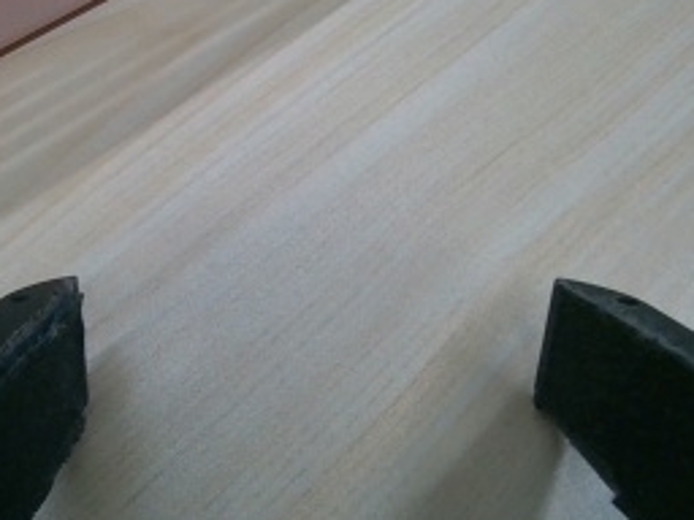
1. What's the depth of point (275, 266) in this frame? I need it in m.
0.115 m.
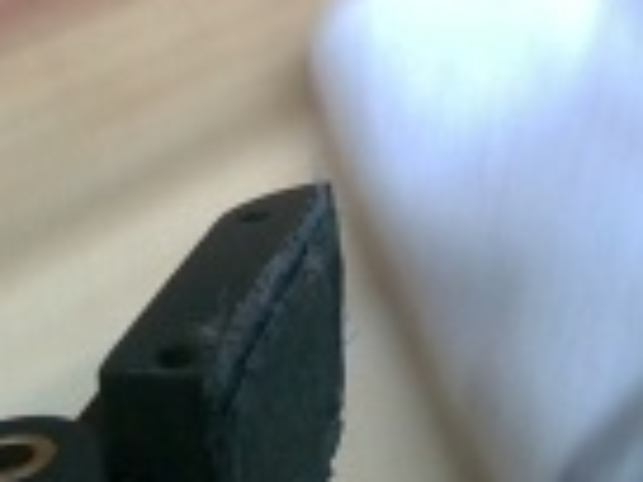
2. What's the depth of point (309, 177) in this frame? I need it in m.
0.165 m.
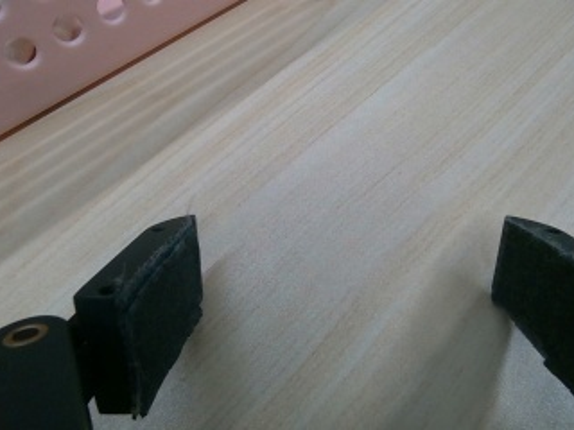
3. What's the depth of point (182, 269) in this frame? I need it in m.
0.082 m.
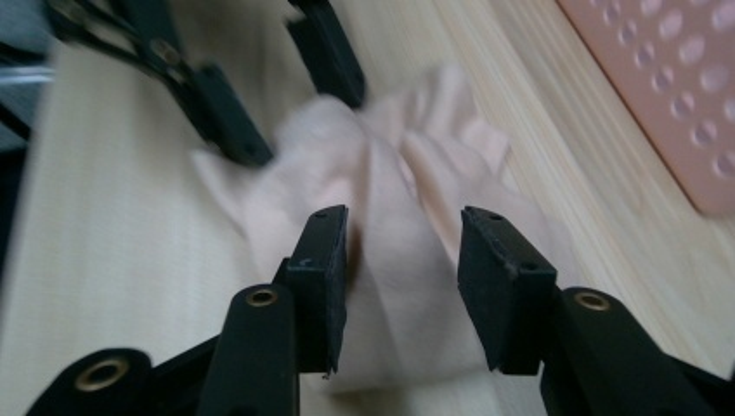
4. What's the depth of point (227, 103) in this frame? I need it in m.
0.120 m.
